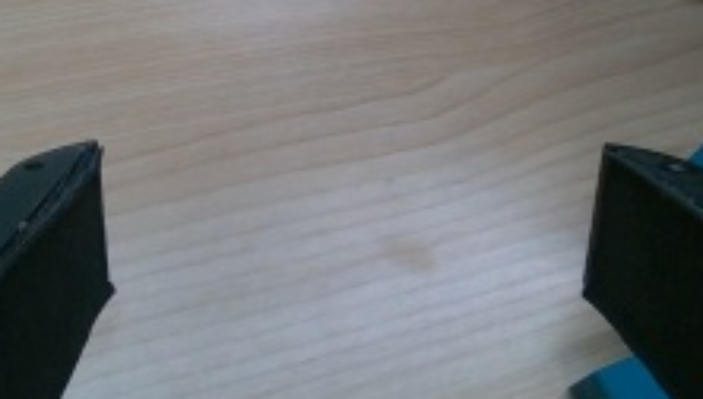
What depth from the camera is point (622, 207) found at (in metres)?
0.100

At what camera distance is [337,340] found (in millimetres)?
174

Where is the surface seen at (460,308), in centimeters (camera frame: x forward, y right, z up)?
(18.1, 2.7, -2.7)

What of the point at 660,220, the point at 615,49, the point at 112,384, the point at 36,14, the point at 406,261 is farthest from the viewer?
the point at 615,49

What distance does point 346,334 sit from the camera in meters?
0.175

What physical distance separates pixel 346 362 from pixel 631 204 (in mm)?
92

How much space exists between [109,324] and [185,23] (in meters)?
0.099

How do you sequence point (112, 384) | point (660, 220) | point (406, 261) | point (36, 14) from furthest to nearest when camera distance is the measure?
point (36, 14), point (406, 261), point (112, 384), point (660, 220)

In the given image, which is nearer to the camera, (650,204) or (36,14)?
(650,204)

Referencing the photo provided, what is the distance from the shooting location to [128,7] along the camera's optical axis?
0.214m

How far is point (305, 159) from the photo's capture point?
0.643 feet

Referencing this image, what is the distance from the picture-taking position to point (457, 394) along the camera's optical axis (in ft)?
0.562

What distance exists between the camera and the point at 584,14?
234 millimetres

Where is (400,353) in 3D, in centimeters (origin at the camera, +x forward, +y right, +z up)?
(17.4, 1.1, -3.7)

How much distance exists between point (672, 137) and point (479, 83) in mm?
59

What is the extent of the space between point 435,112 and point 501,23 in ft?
0.145

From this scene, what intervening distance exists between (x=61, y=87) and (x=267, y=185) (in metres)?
0.070

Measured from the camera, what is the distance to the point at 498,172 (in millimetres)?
202

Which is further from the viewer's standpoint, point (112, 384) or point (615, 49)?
point (615, 49)

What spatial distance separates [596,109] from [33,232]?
182mm

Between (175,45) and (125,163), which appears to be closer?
(125,163)

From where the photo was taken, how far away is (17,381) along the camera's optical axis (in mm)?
70

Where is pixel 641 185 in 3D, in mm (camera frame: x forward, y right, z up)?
(95, 38, 2)
